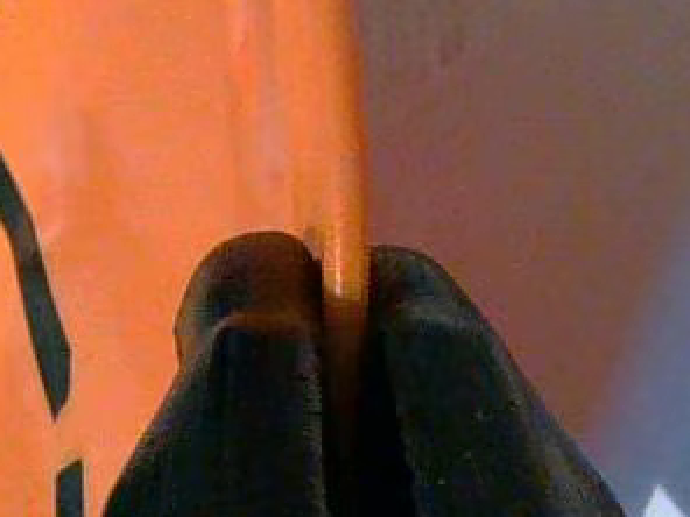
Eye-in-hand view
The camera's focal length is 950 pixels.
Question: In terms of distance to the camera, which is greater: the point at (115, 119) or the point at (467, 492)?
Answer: the point at (115, 119)

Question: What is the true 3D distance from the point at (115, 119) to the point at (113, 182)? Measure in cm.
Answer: ~1.4 cm

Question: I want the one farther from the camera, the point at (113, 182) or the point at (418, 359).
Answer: the point at (113, 182)

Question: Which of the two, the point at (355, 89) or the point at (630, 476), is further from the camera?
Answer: the point at (630, 476)

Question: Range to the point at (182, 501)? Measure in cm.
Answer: ~6.2 cm

